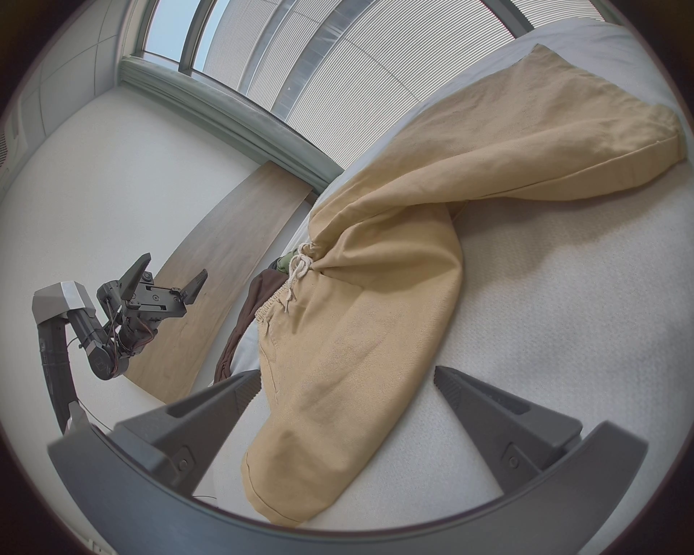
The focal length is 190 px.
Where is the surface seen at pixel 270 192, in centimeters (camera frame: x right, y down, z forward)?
(-49.5, -55.1, 109.8)

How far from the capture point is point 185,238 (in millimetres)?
745

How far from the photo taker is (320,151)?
1096mm

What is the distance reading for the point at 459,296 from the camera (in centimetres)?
9.0

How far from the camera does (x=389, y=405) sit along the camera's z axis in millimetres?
77

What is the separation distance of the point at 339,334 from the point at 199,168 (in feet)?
4.693

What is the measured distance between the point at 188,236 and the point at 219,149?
78.1 cm

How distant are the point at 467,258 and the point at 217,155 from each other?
5.166 feet

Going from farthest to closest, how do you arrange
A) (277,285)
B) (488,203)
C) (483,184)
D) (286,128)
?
(286,128), (277,285), (488,203), (483,184)

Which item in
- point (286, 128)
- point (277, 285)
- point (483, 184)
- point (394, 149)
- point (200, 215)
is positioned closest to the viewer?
point (483, 184)

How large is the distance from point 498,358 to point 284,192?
52.47 inches

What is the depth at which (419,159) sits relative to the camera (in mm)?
130

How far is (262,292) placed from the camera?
0.459 meters

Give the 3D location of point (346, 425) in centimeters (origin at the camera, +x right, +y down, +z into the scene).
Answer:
(0.0, 7.7, 8.2)

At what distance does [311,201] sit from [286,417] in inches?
53.35

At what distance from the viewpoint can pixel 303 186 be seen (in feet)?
4.072

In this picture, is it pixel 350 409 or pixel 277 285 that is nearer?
pixel 350 409

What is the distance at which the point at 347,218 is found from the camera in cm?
14.3

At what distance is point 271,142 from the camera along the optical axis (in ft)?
3.285

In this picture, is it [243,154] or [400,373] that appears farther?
[243,154]

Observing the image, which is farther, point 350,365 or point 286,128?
point 286,128

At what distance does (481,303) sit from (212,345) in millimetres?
944

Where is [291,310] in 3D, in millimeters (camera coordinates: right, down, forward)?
(-76, 46, 252)
